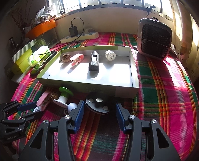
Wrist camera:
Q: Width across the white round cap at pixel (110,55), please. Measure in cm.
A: 3.2 centimetres.
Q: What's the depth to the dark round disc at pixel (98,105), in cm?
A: 11.1 centimetres.
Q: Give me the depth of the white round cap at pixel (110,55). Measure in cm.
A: 19.6 centimetres.
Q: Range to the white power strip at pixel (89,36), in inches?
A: 14.3 inches.
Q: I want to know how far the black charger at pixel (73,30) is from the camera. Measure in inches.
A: 14.6 inches.
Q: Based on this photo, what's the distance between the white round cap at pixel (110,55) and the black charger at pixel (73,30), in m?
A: 0.355 metres.
